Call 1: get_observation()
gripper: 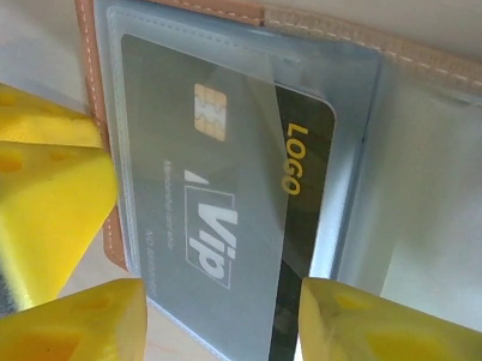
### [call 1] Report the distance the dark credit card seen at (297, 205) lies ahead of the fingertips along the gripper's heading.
1.0 centimetres

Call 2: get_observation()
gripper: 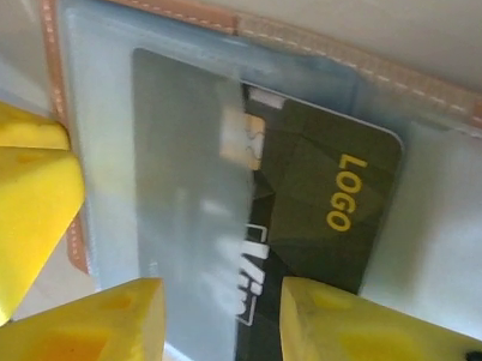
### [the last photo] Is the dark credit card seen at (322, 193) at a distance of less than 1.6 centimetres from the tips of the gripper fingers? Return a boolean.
false

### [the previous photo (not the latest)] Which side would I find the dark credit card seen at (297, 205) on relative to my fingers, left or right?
right

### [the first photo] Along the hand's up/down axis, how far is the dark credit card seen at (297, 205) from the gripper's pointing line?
1.6 centimetres up

